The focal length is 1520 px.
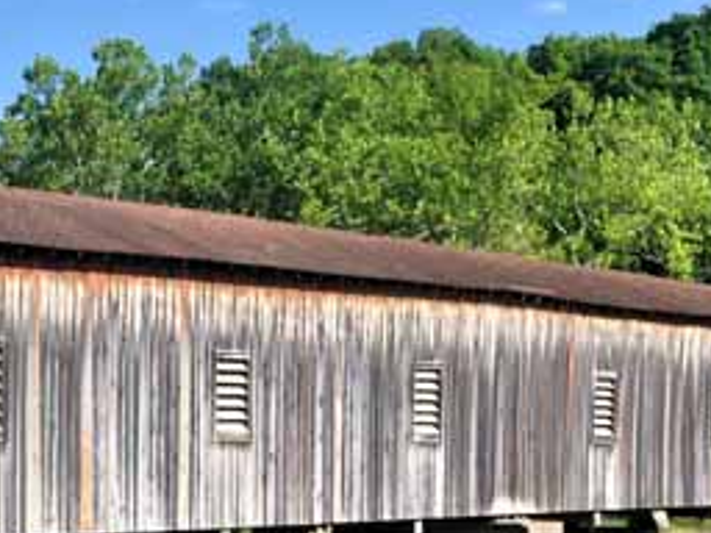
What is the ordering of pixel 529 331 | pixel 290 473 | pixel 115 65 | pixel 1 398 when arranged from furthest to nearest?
1. pixel 115 65
2. pixel 529 331
3. pixel 290 473
4. pixel 1 398

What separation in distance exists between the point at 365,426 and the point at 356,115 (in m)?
40.5

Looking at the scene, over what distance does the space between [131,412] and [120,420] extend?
184 mm

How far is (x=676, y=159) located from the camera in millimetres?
57481

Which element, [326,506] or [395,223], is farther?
[395,223]

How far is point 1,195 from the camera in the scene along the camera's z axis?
18.4 meters

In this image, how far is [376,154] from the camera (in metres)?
53.6

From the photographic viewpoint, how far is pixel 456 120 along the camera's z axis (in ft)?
199

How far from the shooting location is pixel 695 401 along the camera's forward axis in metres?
24.6

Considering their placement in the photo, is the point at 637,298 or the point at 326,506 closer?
the point at 326,506

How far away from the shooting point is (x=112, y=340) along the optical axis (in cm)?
1635

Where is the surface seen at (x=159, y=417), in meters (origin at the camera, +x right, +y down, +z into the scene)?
(-2.18, 1.69, 16.79)

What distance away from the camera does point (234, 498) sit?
1761cm

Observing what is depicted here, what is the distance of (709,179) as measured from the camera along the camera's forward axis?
59.2 metres

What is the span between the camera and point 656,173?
5548 centimetres

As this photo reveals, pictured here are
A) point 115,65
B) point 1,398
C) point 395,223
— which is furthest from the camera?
point 115,65

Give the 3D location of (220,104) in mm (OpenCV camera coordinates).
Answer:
(-6332, -7556, 71511)

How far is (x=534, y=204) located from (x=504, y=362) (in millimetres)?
33768

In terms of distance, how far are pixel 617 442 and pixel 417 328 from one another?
4.64 meters

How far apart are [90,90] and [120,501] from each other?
155ft

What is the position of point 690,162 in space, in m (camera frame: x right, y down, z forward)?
(12.03, -3.69, 57.43)

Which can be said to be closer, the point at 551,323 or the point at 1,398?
the point at 1,398

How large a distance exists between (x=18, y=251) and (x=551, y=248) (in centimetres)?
4067
